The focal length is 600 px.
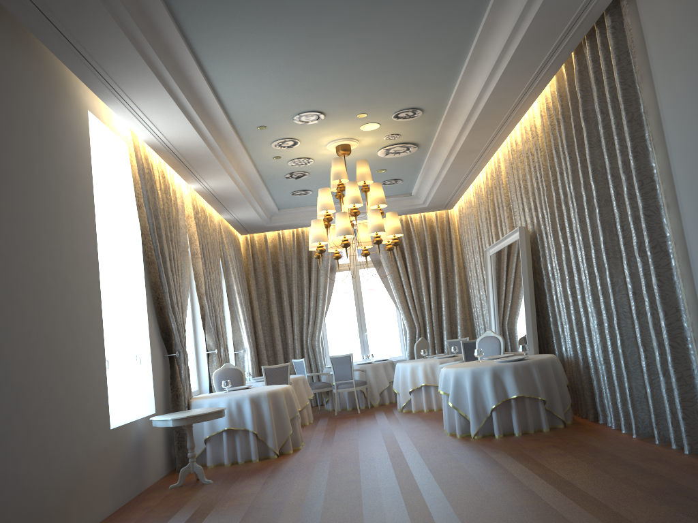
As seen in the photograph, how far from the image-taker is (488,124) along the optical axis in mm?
8406

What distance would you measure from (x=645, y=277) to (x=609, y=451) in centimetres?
167

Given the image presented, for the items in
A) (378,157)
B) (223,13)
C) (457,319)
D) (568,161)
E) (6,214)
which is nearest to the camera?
(6,214)

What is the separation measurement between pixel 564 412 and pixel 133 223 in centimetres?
582

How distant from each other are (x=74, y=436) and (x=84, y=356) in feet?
2.40

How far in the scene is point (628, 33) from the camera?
18.1ft

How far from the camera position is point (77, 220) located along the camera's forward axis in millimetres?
5746

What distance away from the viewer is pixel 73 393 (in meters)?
5.23

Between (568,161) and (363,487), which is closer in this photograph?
(363,487)

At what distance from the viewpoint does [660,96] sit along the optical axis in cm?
526

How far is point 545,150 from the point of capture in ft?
26.6

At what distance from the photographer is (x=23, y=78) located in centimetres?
504

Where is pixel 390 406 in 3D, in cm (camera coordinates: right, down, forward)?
(80, 277, 1152)

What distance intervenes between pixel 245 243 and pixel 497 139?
6.92 metres

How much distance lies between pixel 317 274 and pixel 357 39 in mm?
8216

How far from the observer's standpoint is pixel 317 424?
33.8 ft

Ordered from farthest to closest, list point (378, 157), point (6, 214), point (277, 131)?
point (378, 157)
point (277, 131)
point (6, 214)

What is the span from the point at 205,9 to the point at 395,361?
32.7 ft

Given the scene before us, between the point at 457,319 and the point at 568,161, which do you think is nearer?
the point at 568,161

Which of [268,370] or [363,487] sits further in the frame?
[268,370]

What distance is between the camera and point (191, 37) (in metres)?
5.67

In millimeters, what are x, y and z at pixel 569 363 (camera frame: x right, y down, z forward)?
(2893, 1346, 7929)

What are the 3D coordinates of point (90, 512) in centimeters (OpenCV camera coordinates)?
(-226, 219, 527)
